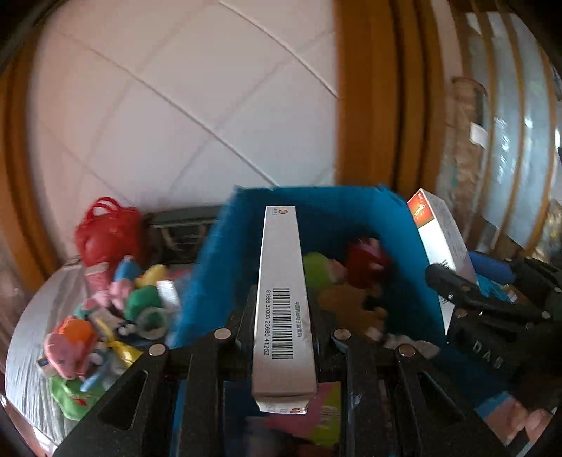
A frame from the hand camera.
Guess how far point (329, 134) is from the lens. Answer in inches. That's 29 inches.
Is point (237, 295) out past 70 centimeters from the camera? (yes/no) no
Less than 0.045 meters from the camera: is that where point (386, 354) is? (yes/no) no
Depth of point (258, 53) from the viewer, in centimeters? Roughly 54 centimeters from the viewpoint.
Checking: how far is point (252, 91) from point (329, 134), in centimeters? Best guess: 33 centimeters.
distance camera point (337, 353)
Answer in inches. Point (337, 353) sits about 3 inches away.
